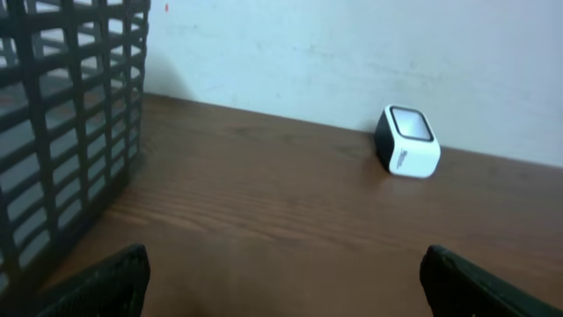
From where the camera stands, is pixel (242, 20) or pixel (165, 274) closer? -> Pixel (165, 274)
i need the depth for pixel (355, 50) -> About 55.6 centimetres
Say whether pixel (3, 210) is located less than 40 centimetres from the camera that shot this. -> Yep
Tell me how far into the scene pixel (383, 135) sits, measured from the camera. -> About 53.5 centimetres
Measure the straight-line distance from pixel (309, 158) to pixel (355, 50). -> About 24.0 centimetres
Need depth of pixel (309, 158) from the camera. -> About 49.7 centimetres
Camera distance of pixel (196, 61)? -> About 56.7 centimetres
